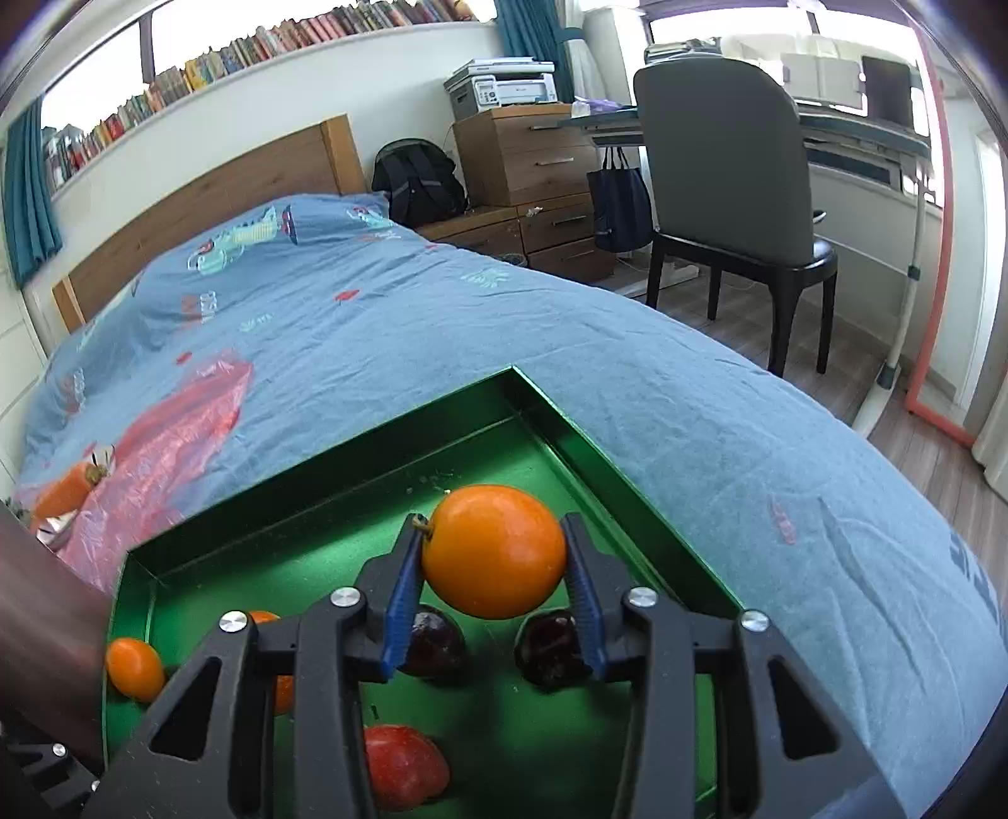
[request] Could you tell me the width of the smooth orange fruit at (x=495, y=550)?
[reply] I'd say 1.5in.
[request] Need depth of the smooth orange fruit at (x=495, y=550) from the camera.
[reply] Roughly 3.6in.
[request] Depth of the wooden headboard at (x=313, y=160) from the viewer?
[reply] It's about 46.5in away.
